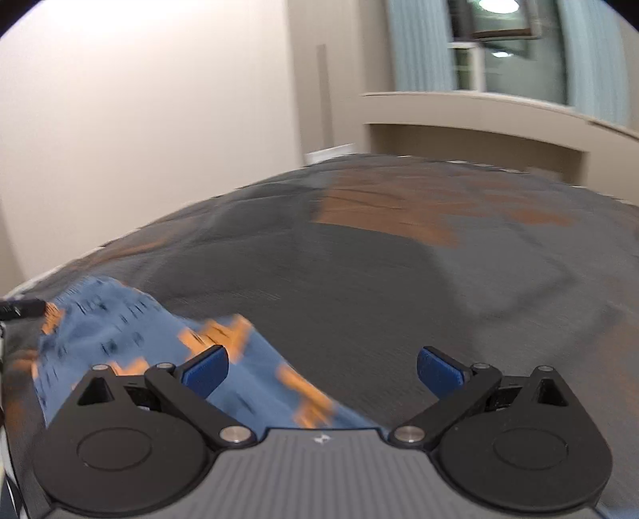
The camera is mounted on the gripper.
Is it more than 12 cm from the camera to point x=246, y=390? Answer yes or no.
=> yes
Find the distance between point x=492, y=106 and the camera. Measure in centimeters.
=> about 117.1 cm
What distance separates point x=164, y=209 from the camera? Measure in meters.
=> about 1.367 m
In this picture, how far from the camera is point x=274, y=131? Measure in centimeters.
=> about 177.8 cm
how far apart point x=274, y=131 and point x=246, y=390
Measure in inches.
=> about 75.7 in
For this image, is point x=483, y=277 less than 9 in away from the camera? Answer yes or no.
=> no
